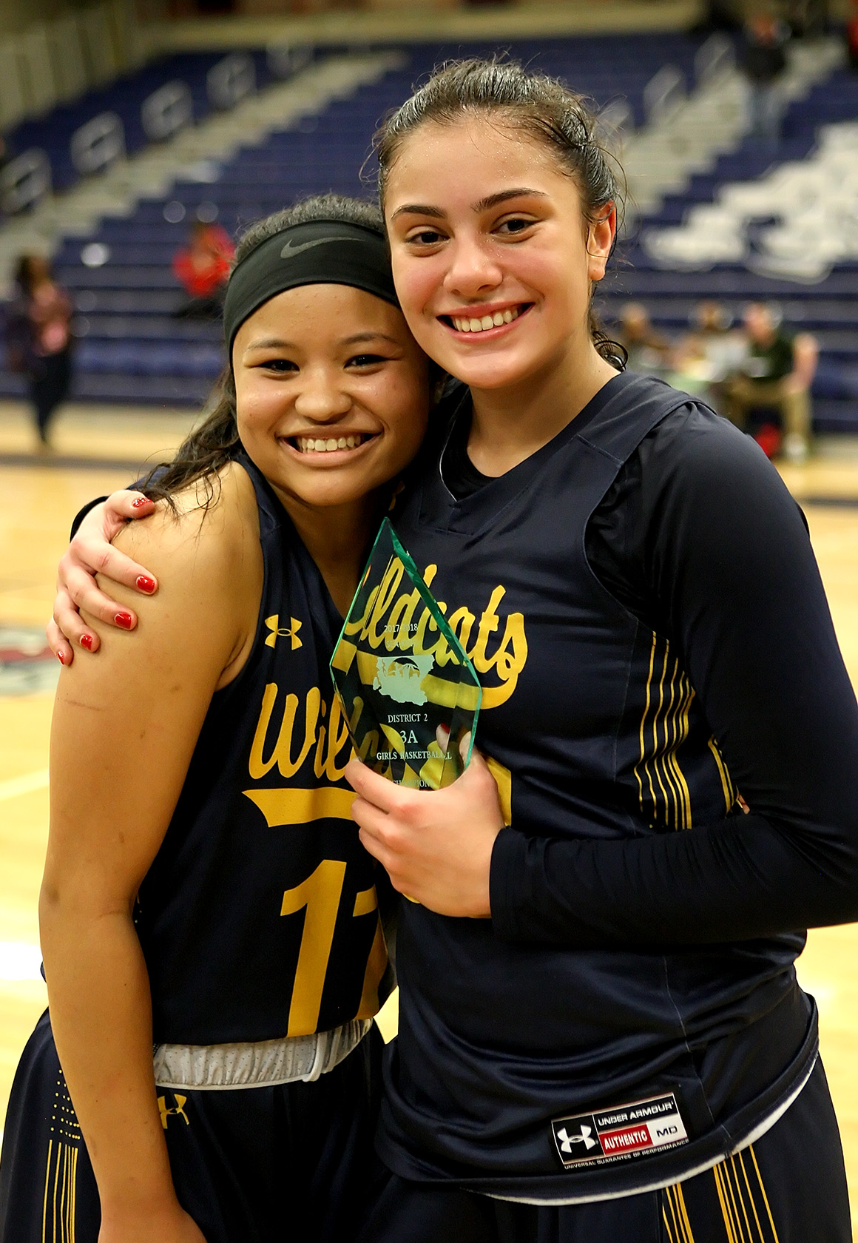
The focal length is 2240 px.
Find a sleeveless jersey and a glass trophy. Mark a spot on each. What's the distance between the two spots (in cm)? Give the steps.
Sleeveless jersey: at (575, 772), depth: about 158.2 cm
Glass trophy: at (403, 675), depth: about 165.6 cm
Offset in the image plane: about 13.9 cm
Depth offset = 165.6 - 158.2 = 7.4 cm
Distance = sqrt(offset in the image plane^2 + depth offset^2) = sqrt(13.9^2 + 7.4^2) = 15.7 cm
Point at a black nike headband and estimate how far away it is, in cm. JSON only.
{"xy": [308, 268], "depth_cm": 172.9}
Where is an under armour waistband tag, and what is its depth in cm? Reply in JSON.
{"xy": [620, 1133], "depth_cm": 156.4}
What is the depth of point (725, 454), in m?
1.525
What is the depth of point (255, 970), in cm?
175.9
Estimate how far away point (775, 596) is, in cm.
149.9
